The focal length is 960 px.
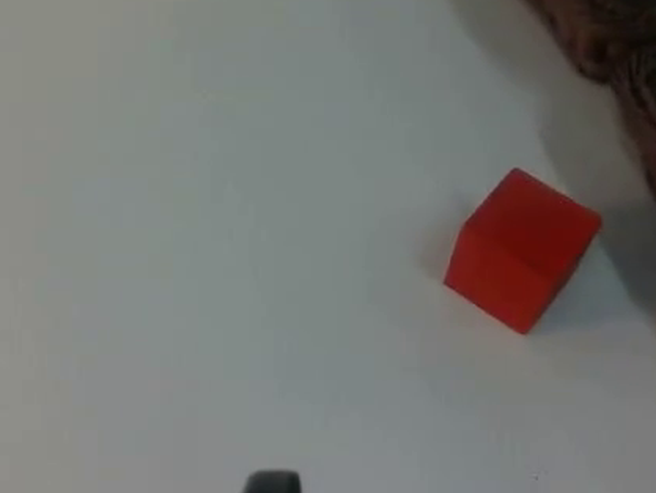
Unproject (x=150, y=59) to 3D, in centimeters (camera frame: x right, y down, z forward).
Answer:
(-10.4, -10.9, 56.8)

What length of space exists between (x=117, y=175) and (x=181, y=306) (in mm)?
90

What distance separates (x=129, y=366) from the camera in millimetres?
447

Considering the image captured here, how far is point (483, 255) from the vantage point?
44.9 centimetres

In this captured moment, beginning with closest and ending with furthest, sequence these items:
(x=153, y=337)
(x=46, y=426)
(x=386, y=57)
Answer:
(x=46, y=426) → (x=153, y=337) → (x=386, y=57)

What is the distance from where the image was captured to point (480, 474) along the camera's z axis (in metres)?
0.43

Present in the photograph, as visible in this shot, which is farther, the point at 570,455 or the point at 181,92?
the point at 181,92

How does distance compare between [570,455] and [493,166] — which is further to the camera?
[493,166]

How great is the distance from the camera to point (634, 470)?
43.6 cm

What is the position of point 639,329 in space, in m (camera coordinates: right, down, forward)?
(0.155, 0.042, 0.481)

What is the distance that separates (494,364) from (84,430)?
0.633 feet

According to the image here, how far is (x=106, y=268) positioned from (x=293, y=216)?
0.10 m

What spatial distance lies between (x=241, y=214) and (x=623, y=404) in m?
0.21

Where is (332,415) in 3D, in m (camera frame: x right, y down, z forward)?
(0.002, 0.077, 0.439)

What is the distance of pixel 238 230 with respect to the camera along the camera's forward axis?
0.50 metres

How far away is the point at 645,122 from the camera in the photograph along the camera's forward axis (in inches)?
18.93

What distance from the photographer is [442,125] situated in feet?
1.82

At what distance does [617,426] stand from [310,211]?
7.34 inches

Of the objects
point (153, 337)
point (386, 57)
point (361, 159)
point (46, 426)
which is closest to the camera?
point (46, 426)

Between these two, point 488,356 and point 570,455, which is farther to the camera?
point 488,356

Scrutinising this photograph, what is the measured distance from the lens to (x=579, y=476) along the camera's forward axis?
43.1cm

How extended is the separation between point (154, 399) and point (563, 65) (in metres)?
0.32

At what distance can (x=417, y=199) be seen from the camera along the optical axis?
52.0 centimetres
